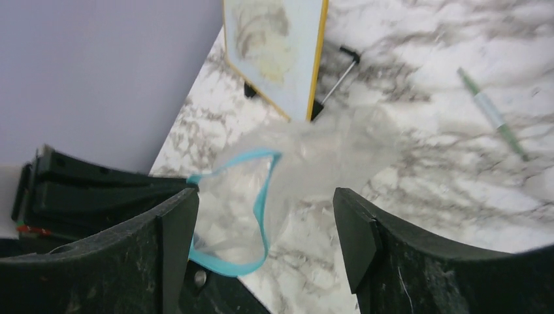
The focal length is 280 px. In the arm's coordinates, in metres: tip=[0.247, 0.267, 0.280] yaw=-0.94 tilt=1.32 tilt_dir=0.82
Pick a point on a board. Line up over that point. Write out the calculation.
Board: pixel (274, 29)
Spot straight below the gripper: (397, 238)
Offset right in the image ≈ -0.100 m
Offset up in the image ≈ 0.299 m
Image right, in the arm's axes = (cos(yaw), sin(yaw)) = (cos(-0.94), sin(-0.94)) = (0.590, -0.808)
Image up, in the arm's axes = (-sin(yaw), cos(yaw)) = (0.808, 0.590)
Move = offset right × image right + offset up × image up = -0.100 × (0.590, -0.808) + 0.299 × (0.808, 0.590) = (0.183, 0.257) m
New position = tip + move = (0.247, 0.267) + (0.183, 0.257) = (0.430, 0.524) m
Length of the move = √(0.183² + 0.257²) = 0.315 m
Lined up before the move (within 0.02 m)? 0.315 ≥ 0.02, so no
